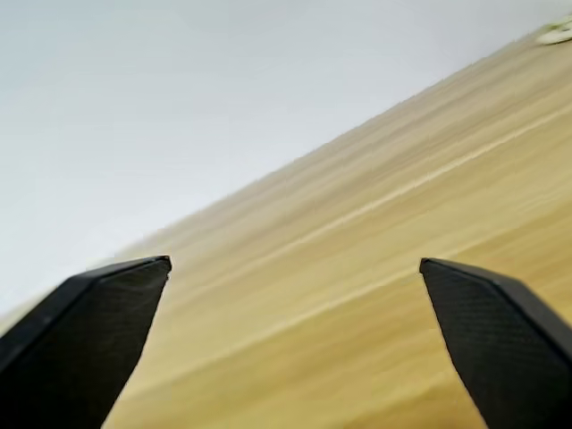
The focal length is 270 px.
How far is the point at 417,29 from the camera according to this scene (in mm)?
560

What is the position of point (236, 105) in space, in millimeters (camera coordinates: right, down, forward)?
(-112, -263, 555)

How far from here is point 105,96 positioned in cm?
51.8

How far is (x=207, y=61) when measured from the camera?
1.710ft

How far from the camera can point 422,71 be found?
58.7 centimetres

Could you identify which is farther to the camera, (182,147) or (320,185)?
(182,147)

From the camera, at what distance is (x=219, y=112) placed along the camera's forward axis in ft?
1.812

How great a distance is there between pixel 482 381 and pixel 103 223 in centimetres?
69.6

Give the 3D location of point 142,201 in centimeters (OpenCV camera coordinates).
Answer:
(-31.9, -7.0, 58.1)

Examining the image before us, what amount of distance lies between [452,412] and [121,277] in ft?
0.436

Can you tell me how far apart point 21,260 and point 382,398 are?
0.799 meters

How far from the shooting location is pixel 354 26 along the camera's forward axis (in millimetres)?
536

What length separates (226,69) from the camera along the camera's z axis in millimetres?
530

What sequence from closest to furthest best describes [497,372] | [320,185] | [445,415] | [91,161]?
[497,372] → [445,415] → [320,185] → [91,161]

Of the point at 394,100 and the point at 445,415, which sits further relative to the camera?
the point at 394,100

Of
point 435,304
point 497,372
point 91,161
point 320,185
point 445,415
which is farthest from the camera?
point 91,161

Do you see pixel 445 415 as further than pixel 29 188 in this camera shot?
No

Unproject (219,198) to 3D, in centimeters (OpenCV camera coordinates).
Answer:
(-16.3, -8.1, 61.4)

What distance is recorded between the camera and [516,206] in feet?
0.618

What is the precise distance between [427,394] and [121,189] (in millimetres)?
637

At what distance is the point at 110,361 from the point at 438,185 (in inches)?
10.99

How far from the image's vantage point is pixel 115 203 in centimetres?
58.0

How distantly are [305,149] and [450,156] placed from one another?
356 millimetres
